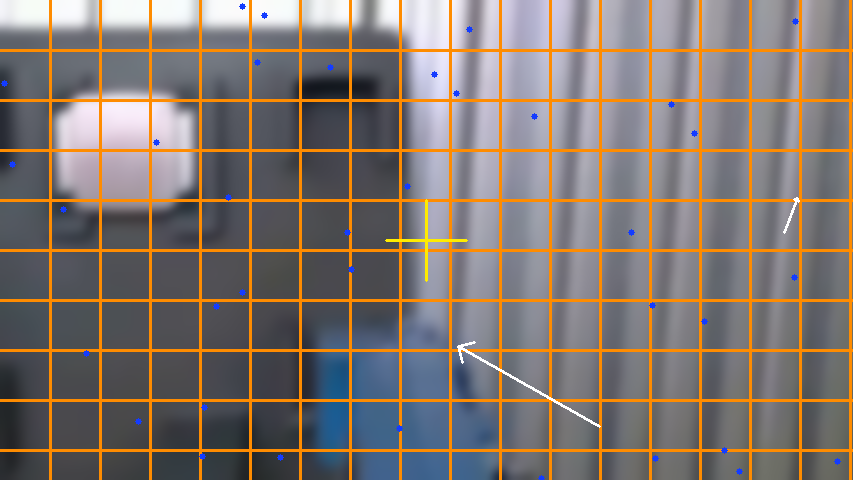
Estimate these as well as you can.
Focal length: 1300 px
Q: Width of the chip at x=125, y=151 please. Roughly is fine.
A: 0.05 m
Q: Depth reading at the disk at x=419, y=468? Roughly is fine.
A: 0.18 m
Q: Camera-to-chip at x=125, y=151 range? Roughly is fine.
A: 0.46 m
